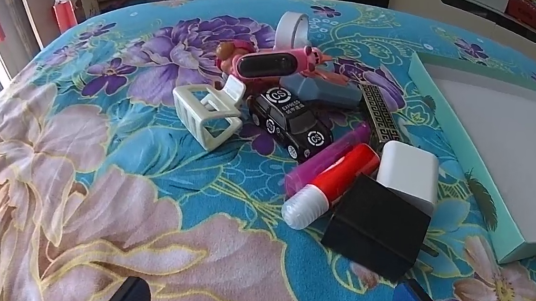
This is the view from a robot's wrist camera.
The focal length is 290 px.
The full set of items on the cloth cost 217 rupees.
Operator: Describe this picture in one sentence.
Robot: A cluster of small objects, including a toy car, a red tube with a white cap and a remote control, lies on a blue floral cloth beside a teal-edged tray or box.
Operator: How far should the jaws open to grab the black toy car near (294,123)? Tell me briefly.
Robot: roughly 34 mm
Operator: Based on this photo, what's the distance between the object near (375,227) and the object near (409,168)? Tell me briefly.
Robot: The distance is about 55 mm.
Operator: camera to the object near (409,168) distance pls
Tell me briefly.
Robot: About 171 mm from the camera.
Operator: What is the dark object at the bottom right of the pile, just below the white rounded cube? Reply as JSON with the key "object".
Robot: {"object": "black box"}
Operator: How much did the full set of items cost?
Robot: The full set cost 217 rupees.
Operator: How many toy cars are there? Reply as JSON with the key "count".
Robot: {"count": 1}
